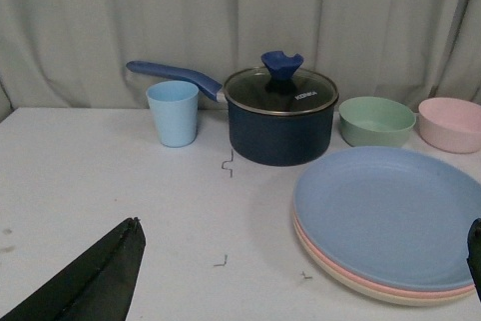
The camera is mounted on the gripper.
**State the lateral offset of the blue plate @ (x=388, y=212) with respect to the gripper tips. (in centimetres) Just the number. Count right as positive.**
+14.4

**Along the viewing direction, how far away is the blue plate @ (x=388, y=212) in centimetres? Just the number.**
47.4

